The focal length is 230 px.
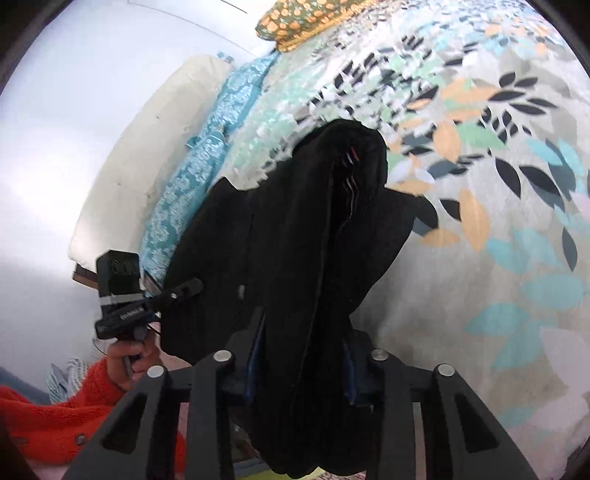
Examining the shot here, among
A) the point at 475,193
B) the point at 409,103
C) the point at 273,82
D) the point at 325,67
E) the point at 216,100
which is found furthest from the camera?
the point at 216,100

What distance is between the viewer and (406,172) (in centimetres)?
17.4

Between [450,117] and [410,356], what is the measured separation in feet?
0.69

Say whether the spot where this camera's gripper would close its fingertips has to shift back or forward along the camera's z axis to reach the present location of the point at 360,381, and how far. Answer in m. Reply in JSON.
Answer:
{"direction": "back", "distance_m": 0.062}

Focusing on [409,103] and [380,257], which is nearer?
[380,257]

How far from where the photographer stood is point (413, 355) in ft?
0.39

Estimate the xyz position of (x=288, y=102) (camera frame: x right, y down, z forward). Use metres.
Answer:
(-0.027, -0.400, 0.503)

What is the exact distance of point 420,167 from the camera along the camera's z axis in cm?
16.4

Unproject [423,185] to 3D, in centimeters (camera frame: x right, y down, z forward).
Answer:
(10.0, -5.4, 15.7)

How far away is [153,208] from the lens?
2.955 ft

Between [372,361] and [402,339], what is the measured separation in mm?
72

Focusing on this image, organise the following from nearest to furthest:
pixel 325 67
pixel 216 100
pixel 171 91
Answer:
pixel 325 67 → pixel 171 91 → pixel 216 100

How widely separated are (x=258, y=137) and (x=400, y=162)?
48.0cm

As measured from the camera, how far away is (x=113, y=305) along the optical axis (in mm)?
203

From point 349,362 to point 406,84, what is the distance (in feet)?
1.04

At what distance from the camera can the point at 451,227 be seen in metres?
0.13

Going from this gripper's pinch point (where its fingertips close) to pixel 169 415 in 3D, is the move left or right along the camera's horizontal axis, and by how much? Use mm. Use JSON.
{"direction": "left", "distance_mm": 45}

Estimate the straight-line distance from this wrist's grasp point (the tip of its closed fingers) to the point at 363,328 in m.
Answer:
0.06

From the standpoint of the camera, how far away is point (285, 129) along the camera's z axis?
45.2 cm

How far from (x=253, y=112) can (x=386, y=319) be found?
0.88m

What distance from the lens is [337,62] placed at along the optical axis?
0.38 metres

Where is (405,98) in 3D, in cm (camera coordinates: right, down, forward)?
(13.0, -19.0, 20.7)

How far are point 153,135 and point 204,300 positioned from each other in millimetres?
1136

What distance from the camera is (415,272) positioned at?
140mm

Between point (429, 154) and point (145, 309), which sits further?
point (145, 309)

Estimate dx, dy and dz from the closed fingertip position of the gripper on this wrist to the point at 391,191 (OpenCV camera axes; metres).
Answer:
(0.073, -0.086, 0.038)

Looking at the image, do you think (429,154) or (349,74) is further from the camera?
(349,74)
